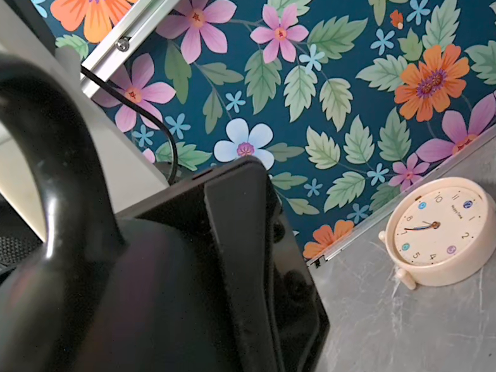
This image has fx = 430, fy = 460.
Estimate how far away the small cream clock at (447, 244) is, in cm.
53.9
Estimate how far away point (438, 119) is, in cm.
62.5
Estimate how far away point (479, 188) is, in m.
0.483
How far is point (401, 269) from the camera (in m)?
0.497
